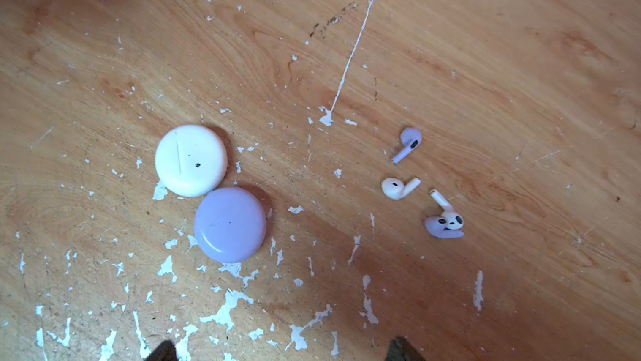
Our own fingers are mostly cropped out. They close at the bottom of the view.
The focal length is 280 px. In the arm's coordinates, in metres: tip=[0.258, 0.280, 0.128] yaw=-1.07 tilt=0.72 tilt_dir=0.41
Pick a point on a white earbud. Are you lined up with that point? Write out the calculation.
White earbud: at (397, 187)
Where the gripper would land if lowered vertically: (269, 308)
Error right in the image ≈ 0.098 m
Error up in the image ≈ 0.081 m
Image right, in the arm's axes = (cos(yaw), sin(yaw)) = (cos(-1.07), sin(-1.07)) = (0.480, -0.877)
Image up, in the arm's axes = (-sin(yaw), cos(yaw)) = (0.877, 0.480)
Move = error right × image right + error up × image up = 0.098 × (0.480, -0.877) + 0.081 × (0.877, 0.480) = (0.118, -0.047) m
Target = tip + move = (0.258, 0.280) + (0.118, -0.047) = (0.376, 0.233) m
Length of the move = √(0.118² + (-0.047)²) = 0.127 m
Lined up (within 0.02 m)? 0.127 ≥ 0.02, so no
